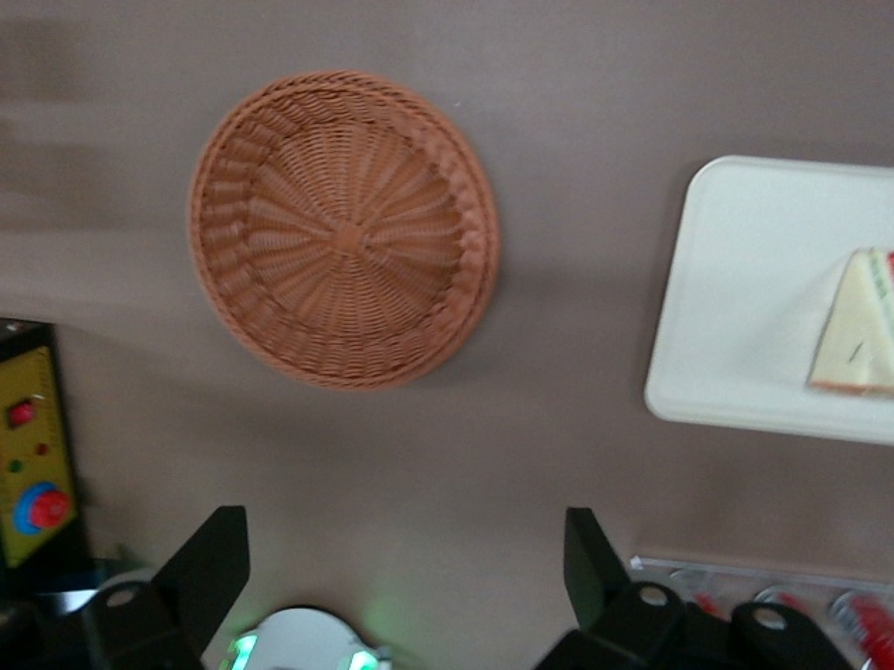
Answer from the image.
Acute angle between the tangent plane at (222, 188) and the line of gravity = 32 degrees
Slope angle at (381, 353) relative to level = 46 degrees
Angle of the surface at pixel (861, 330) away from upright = 90 degrees
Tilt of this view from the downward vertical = 19 degrees
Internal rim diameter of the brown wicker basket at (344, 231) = 27.5 centimeters
